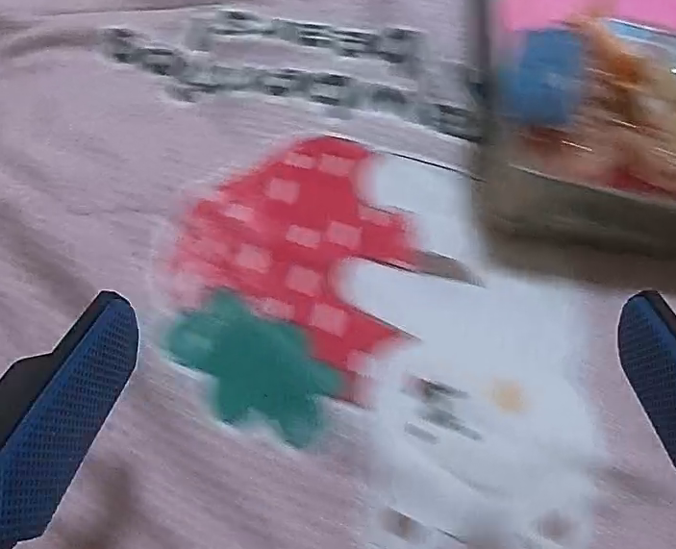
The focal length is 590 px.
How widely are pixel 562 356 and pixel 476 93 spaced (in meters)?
0.12

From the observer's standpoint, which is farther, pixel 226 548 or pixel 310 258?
pixel 310 258

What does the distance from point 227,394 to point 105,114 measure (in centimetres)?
12.6

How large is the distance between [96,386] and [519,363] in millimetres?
140

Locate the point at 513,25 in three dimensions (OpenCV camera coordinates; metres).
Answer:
(0.092, -0.127, 0.278)

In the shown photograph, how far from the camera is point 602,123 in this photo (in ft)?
0.73

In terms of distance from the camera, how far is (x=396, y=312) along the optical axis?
19.9 centimetres

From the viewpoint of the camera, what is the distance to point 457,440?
7.00 inches

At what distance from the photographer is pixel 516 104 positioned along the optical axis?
22.2 centimetres

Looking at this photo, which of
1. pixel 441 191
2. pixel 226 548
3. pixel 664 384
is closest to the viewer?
pixel 664 384

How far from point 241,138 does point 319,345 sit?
3.57 inches

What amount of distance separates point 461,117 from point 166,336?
151 mm

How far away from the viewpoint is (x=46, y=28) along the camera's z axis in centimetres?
23.4

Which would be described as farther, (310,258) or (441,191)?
(441,191)

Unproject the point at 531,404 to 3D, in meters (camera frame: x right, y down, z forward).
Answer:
(0.062, 0.045, 0.187)

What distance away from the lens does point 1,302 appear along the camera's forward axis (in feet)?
0.58

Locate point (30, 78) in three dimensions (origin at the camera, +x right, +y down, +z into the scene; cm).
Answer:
(-13.7, -7.9, 22.5)

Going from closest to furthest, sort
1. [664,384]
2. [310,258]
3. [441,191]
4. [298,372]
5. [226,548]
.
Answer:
[664,384] → [226,548] → [298,372] → [310,258] → [441,191]

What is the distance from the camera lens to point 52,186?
0.654 feet

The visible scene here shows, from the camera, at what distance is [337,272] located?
0.665ft

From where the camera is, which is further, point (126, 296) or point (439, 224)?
point (439, 224)

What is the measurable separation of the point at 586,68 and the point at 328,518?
0.20 m

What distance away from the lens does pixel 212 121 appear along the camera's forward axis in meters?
0.23
